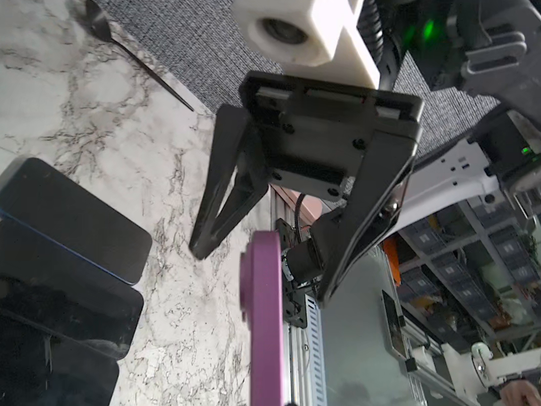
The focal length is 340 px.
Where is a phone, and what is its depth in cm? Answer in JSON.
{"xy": [40, 197], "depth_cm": 32.4}
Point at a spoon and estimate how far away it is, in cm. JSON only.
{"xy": [97, 23], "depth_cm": 49.2}
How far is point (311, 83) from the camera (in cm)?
18.2
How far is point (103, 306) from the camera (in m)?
0.327
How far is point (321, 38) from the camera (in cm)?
11.4
